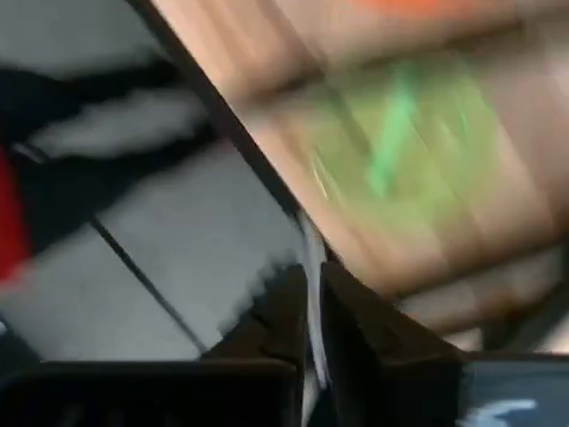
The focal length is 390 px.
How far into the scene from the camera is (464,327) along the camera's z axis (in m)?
0.366

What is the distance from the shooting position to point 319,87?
33.9cm

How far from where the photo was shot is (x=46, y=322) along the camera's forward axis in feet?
6.617

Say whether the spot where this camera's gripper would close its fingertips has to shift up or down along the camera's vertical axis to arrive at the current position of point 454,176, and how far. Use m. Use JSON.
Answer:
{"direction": "up", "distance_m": 0.050}

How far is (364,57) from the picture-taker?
1.031 feet

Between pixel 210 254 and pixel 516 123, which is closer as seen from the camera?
pixel 516 123

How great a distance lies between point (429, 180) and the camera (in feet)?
1.101

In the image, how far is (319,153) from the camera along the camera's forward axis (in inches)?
14.41

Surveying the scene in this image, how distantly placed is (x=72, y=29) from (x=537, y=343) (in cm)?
153.6

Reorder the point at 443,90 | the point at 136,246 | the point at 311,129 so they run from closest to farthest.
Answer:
the point at 443,90
the point at 311,129
the point at 136,246

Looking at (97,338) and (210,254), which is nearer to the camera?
(210,254)

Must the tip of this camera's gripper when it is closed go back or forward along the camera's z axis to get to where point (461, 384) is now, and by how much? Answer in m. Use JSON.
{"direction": "back", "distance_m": 0.072}

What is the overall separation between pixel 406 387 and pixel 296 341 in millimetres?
20

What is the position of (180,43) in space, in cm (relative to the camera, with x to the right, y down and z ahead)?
(-10.2, -16.7, 37.3)

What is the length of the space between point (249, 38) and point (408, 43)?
0.138 metres

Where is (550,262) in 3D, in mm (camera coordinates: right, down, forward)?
(217, 40, 315)

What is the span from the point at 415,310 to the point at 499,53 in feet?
0.771

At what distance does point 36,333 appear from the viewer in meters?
2.100

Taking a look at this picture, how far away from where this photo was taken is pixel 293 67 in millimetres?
340

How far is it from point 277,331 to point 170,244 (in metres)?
1.549

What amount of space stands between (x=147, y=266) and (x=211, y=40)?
1.454 m

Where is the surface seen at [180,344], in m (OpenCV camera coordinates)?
(-0.455, 0.574, 1.668)

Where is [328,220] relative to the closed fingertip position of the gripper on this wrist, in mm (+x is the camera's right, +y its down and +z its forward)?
(37, -12, 283)

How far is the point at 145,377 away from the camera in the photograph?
0.113 feet

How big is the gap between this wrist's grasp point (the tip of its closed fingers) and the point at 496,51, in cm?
25.9

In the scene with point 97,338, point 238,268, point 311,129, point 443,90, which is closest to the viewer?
point 443,90

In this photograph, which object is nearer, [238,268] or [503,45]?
[503,45]
